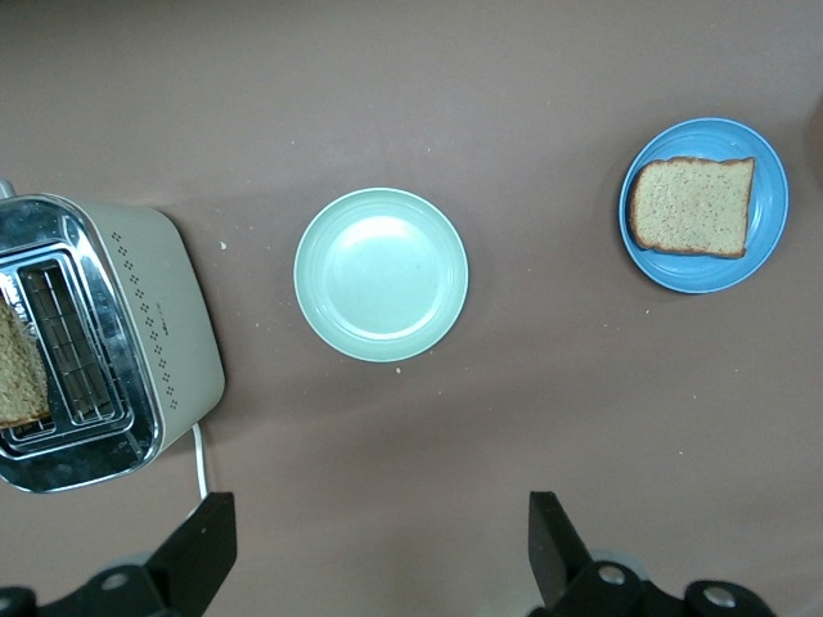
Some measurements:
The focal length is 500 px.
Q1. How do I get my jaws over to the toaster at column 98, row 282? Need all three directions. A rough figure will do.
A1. 25 cm left, 7 cm up, 25 cm forward

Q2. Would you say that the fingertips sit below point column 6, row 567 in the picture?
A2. No

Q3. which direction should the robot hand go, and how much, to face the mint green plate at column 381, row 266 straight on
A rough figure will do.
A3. 3 cm left, 8 cm up

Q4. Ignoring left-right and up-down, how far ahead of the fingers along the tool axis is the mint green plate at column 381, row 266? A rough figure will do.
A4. Approximately 43 cm

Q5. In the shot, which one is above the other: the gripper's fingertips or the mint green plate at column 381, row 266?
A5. The mint green plate at column 381, row 266

